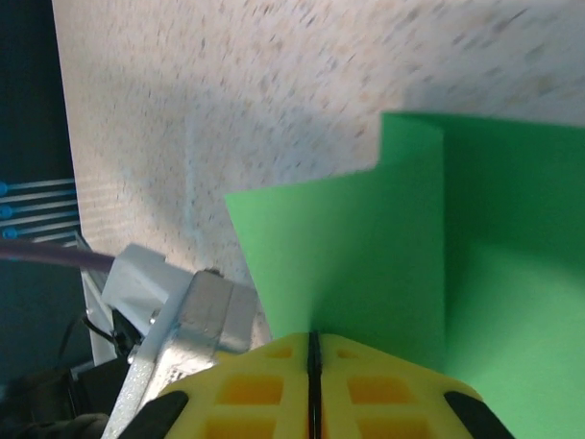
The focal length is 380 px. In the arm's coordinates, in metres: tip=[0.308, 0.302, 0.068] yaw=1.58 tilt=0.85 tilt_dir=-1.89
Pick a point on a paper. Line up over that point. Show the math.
Paper: pixel (344, 256)
Going straight down, the gripper lands at: (436, 285)
Offset right in the picture ≈ 0.003 m
Offset up in the picture ≈ 0.025 m
Picture right, in the arm's axes = (cos(yaw), sin(yaw)) = (cos(1.58), sin(1.58)) = (-0.009, 1.000)
Picture up, in the arm's axes = (-sin(yaw), cos(yaw)) = (-1.000, -0.009)
Move = offset right × picture right + offset up × picture up = 0.003 × (-0.009, 1.000) + 0.025 × (-1.000, -0.009) = (-0.025, 0.003) m
Goal = tip + move = (0.308, 0.302) + (-0.025, 0.003) = (0.283, 0.305) m
Length of the move = √((-0.025)² + 0.003²) = 0.025 m
Lined up to begin with (within 0.02 m)? 0.025 ≥ 0.02, so no
